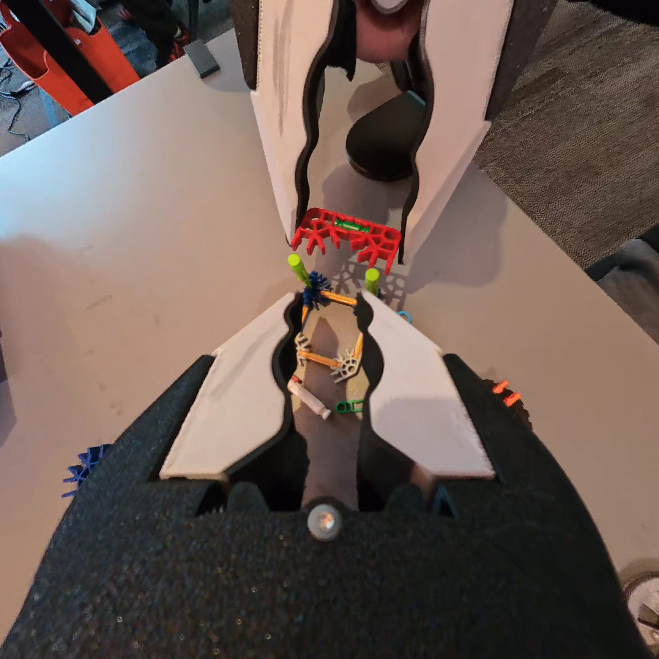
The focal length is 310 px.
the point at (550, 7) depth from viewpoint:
0.087 metres
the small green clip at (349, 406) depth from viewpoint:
0.166 metres
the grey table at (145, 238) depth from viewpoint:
0.219 metres
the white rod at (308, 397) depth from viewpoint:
0.166 metres
